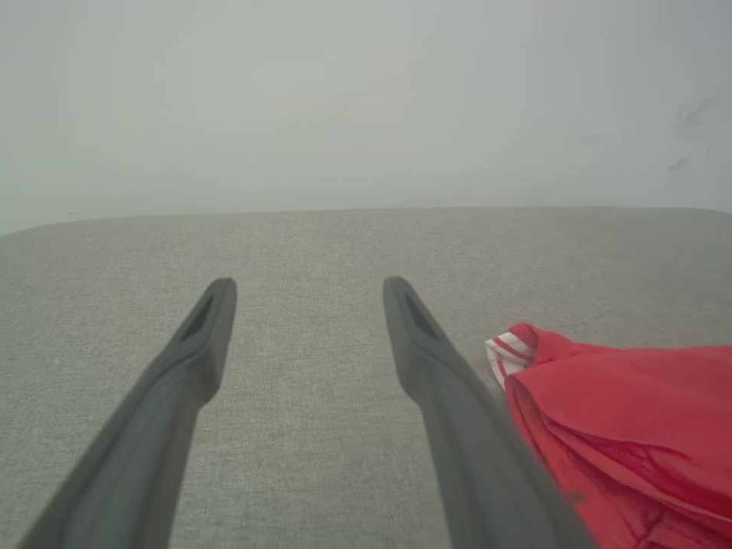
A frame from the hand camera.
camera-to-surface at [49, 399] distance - 21.3 centimeters
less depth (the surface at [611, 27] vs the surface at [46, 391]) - the surface at [46, 391]
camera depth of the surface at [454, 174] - 67.4 centimeters
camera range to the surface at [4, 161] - 50.6 centimeters
